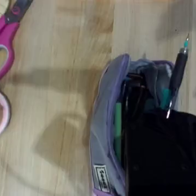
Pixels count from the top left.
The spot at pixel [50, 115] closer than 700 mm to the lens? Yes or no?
Yes.
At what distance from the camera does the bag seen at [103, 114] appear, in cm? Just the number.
22.5
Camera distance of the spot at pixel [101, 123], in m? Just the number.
0.224
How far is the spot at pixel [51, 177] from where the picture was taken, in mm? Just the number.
299
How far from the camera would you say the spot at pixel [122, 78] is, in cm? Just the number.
22.5
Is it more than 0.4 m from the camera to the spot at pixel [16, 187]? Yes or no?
No.
